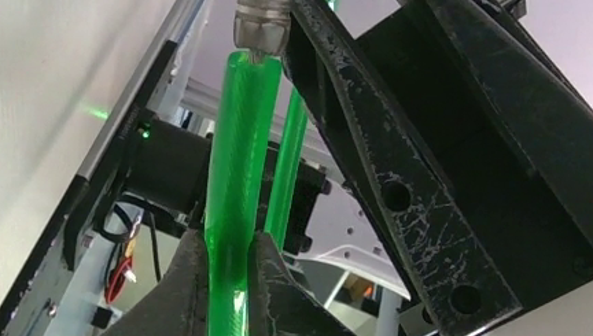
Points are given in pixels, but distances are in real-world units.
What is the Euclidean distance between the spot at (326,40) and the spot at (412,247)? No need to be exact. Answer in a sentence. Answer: The straight-line distance between the spot at (326,40) and the spot at (412,247) is 6cm.
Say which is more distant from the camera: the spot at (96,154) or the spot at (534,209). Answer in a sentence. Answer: When the spot at (96,154) and the spot at (534,209) are compared by camera distance, the farther is the spot at (96,154).
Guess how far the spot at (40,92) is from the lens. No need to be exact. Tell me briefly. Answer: The spot at (40,92) sits 22cm from the camera.
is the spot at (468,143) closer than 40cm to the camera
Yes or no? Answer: Yes.
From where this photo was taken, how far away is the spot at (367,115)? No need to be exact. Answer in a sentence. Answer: The picture puts the spot at (367,115) at a depth of 15cm.
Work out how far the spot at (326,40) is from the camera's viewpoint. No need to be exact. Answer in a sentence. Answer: From where the picture was taken, the spot at (326,40) is about 14cm away.
